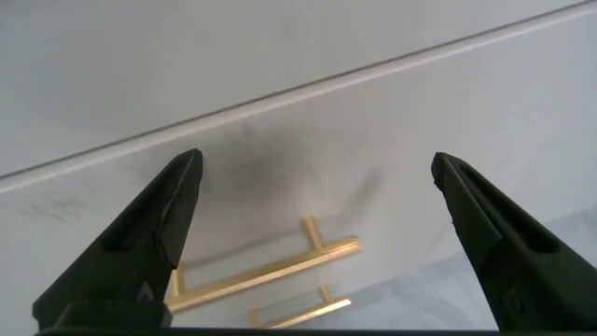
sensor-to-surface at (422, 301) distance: 553 mm
